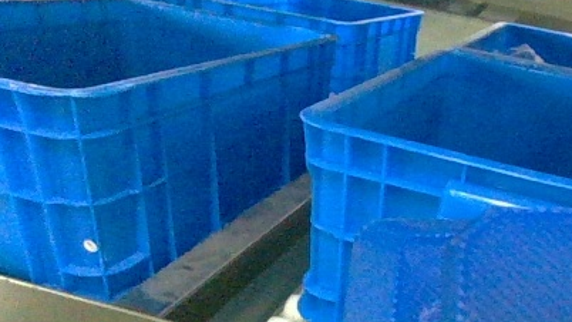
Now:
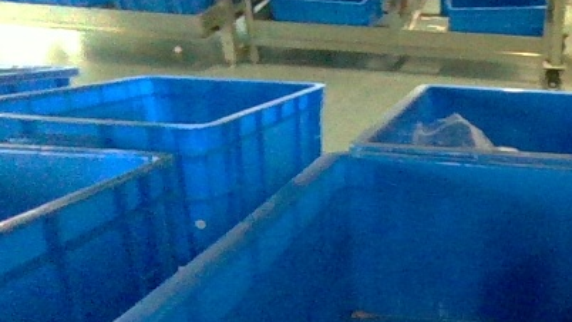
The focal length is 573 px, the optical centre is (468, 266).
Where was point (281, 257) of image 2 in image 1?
[408, 98]
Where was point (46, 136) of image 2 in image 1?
[239, 16]
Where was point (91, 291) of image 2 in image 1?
[287, 108]
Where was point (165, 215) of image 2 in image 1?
[324, 76]
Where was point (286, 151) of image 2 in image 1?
[391, 58]
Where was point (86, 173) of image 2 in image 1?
[276, 41]
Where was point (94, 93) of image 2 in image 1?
out of view
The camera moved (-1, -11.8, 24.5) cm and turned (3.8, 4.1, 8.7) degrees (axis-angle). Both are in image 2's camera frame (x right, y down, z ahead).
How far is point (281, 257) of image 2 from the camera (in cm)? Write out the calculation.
In image 1: (408, 98)
Lens distortion: small
Corrected for the turn = (408, 98) rotated by (-3.8, -4.1, -8.7) degrees = (346, 151)
Shift in y = 151 - 257 = -106 px
Pixels from centre = 151 - 266 = -115 px
Depth = (focal length * move down - pixels from centre * move ahead) / shift = (573 * (-11.8) - (-115) * 24.5) / (-106) = (-6761.4 - (-2817.5)) / (-106) = -3943.9 / (-106) = 37.2 cm
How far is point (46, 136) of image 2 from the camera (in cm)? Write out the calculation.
In image 1: (239, 16)
Lens distortion: small
Corrected for the turn = (239, 16) rotated by (-3.8, -4.1, -8.7) degrees = (163, 93)
Shift in x = 163 - 46 = 117 px
Pixels from centre = 163 - 468 = -305 px
Depth = (focal length * move right - pixels from centre * move ahead) / shift = (573 * (-1) - (-305) * 24.5) / 117 = (-573 - (-7472.5)) / 117 = 6899.5 / 117 = 59.0 cm
